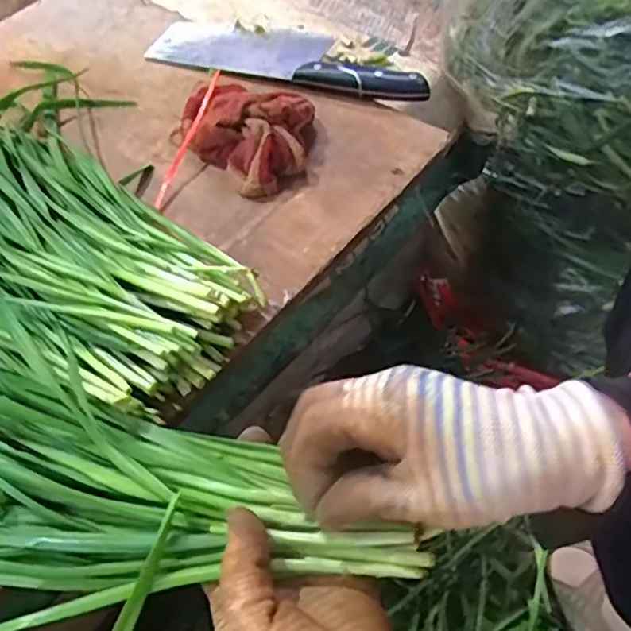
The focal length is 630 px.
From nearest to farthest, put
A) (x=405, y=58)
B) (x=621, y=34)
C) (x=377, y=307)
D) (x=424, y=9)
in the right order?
(x=621, y=34)
(x=405, y=58)
(x=377, y=307)
(x=424, y=9)

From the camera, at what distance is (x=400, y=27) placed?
1.222 metres

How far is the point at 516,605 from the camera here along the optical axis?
61.7 cm

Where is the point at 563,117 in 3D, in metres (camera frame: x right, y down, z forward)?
(0.254, -0.203, 0.643)

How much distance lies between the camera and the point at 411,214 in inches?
26.98

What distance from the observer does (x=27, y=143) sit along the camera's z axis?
51.2 cm

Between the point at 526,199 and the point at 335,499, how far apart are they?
21.43 inches

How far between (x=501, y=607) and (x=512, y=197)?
447 mm

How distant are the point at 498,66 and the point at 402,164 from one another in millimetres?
254

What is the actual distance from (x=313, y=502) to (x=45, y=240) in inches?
10.67

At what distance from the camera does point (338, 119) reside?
1.844ft

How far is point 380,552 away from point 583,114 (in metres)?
0.509

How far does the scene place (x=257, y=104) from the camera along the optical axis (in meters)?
0.509

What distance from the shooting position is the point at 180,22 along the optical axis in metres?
0.658

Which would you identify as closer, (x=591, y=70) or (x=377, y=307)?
(x=591, y=70)

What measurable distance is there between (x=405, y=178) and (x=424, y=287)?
38.4cm

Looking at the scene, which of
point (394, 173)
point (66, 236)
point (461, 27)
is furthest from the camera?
point (461, 27)

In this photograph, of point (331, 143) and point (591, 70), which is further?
point (591, 70)

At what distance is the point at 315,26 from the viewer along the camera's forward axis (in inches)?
26.56

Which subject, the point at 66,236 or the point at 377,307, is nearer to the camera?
the point at 66,236

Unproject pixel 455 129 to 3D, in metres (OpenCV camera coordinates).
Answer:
(0.149, -0.197, 0.668)

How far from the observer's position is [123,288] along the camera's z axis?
1.353 feet

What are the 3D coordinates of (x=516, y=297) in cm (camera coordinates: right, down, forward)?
(26.1, -2.3, 81.7)
